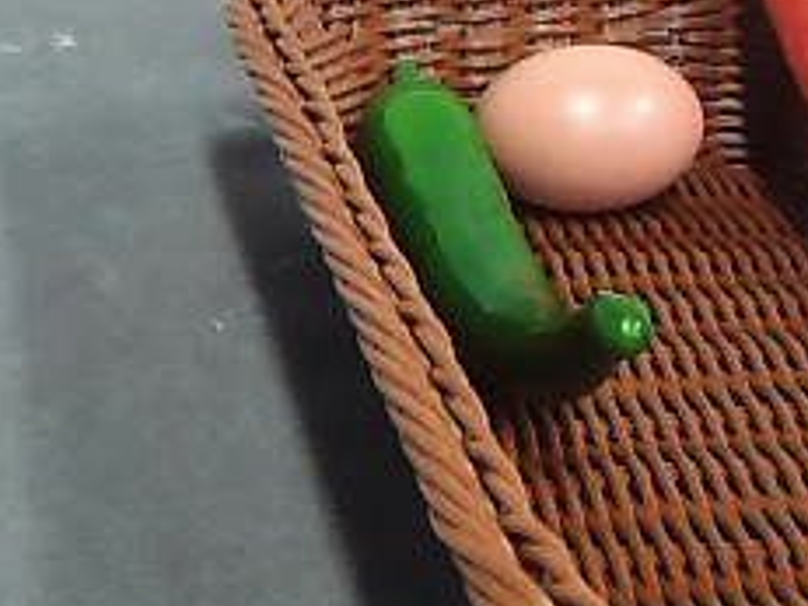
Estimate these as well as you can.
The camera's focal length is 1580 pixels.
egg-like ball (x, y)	(592, 120)
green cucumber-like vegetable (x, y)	(477, 236)
